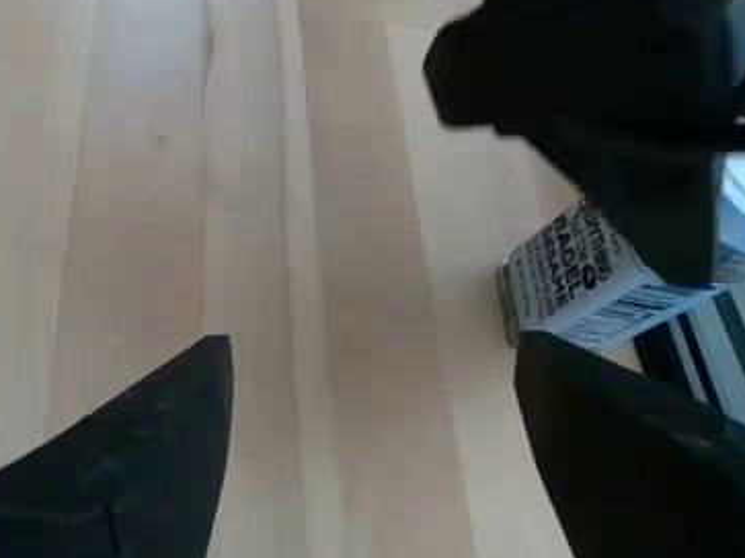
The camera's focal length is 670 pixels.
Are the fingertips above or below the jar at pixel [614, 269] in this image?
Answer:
In the image, the fingertips are below the jar at pixel [614, 269].
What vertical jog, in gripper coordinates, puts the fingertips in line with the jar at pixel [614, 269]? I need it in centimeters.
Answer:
It's 2.6 centimeters down.
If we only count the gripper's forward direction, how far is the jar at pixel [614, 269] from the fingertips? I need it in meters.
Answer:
The jar at pixel [614, 269] is 0.112 meters ahead.
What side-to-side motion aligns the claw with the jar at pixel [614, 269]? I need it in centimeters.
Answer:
Maybe 9.2 centimeters right.
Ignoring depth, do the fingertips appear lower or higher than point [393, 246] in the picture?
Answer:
In the picture, the fingertips appear lower than point [393, 246].
